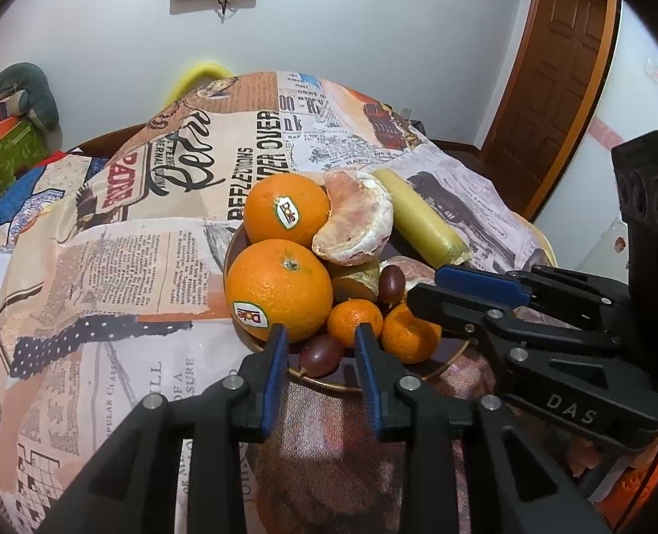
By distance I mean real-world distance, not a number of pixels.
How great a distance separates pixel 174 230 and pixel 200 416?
18.1cm

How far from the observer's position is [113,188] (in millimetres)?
232

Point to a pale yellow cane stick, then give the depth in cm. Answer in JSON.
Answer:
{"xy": [425, 218], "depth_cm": 21.0}

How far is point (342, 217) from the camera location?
0.574 feet

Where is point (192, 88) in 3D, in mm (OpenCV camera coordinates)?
(-671, -887, 1013)

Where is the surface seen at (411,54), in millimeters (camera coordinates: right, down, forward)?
(518, -1305, 1245)

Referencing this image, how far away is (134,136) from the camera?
1.429 ft

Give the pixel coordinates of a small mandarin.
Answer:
(354, 322)

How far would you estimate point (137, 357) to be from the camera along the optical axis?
128 millimetres

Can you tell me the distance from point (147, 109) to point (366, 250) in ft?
4.923

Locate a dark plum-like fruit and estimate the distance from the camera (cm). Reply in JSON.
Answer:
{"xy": [321, 354], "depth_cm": 14.2}

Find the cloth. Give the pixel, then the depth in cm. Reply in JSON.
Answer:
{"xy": [122, 265], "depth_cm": 16.8}

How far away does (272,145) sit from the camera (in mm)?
391

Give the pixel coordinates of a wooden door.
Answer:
[557, 78]

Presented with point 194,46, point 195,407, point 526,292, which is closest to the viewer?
point 195,407

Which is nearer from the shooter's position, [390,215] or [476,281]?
[476,281]

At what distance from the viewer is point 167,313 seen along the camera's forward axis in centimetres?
15.6

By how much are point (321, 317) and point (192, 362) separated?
8.2cm

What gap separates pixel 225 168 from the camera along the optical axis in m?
0.315

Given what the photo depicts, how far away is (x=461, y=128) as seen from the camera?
6.091 feet

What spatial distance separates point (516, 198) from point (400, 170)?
2015mm

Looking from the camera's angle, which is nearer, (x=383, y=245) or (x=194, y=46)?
(x=383, y=245)
